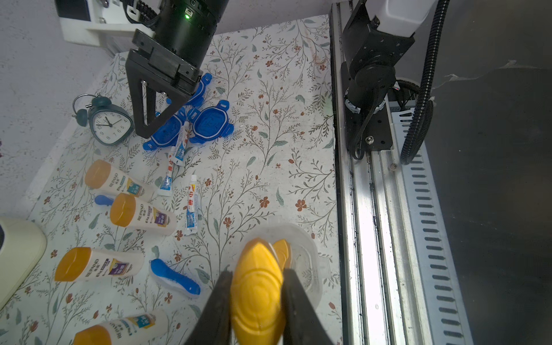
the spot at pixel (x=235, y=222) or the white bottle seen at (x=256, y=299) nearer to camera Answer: That would be the white bottle seen at (x=256, y=299).
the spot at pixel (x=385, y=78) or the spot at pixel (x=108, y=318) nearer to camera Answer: That would be the spot at pixel (x=385, y=78).
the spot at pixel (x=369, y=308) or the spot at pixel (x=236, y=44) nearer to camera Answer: That would be the spot at pixel (x=369, y=308).
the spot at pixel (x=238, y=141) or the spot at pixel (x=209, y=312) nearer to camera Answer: That would be the spot at pixel (x=209, y=312).
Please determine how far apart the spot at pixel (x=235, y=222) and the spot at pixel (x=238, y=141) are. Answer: Estimated: 16.0 centimeters.
